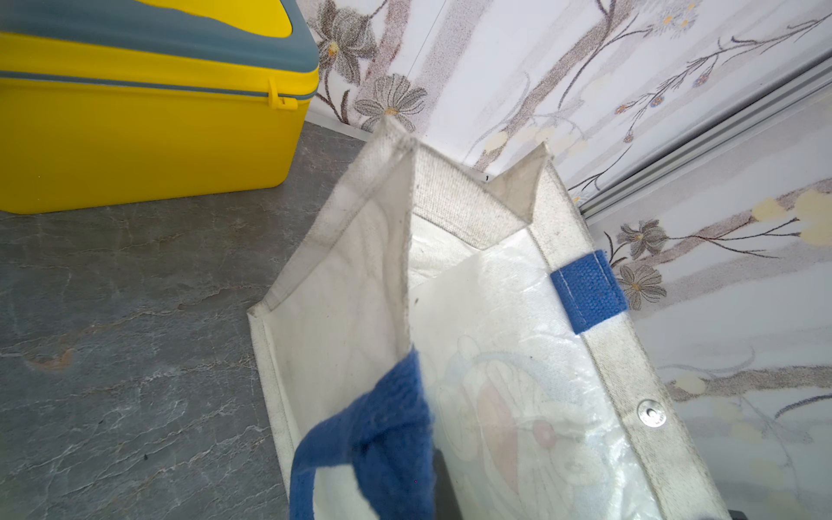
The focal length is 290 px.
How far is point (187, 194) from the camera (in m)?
0.244
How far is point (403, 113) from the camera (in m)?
0.425
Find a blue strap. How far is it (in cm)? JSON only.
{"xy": [585, 282], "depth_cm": 16.9}
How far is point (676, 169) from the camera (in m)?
0.618
